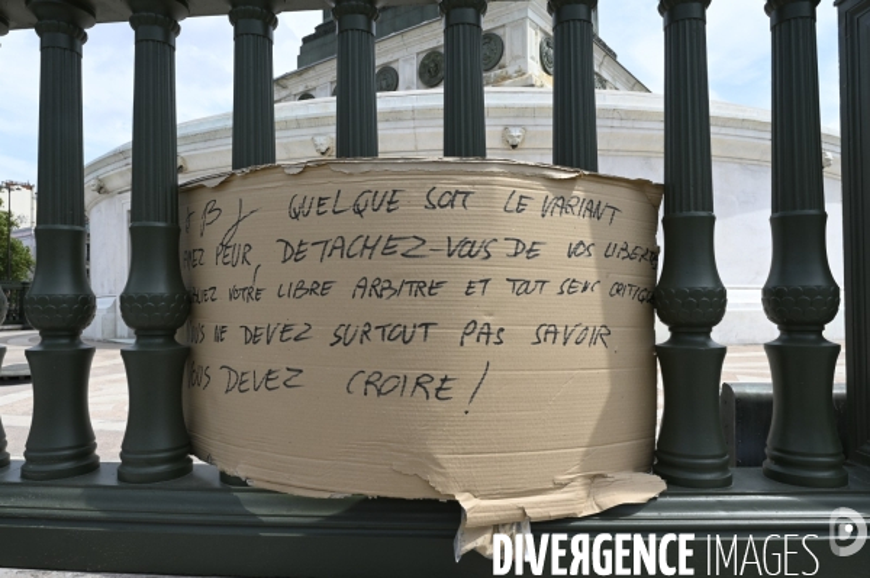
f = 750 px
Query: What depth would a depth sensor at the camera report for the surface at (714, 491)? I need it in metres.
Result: I'd say 1.253 meters.
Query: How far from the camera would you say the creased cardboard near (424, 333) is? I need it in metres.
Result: 1.180 meters from the camera.
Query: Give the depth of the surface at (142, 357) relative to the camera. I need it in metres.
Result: Somewhere near 1.295 meters.
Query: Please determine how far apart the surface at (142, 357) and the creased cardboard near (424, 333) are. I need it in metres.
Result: My estimate is 0.502 meters.
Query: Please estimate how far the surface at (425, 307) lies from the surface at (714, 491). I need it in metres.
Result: About 0.575 meters apart.
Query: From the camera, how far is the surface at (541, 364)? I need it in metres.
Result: Its depth is about 1.191 meters.
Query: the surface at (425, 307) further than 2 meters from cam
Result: No.
